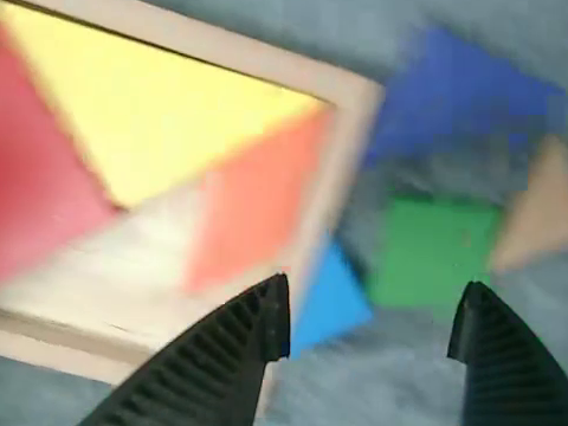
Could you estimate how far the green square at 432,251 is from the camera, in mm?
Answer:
Roughly 169mm.
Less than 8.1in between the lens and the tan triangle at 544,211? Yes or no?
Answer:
Yes
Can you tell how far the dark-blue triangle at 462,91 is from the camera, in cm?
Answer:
It's about 15.8cm away.
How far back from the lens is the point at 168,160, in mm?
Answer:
Close to 166mm.
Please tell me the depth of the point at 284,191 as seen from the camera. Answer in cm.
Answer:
Roughly 16.7cm from the viewpoint.
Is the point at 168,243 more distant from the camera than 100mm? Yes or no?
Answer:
Yes
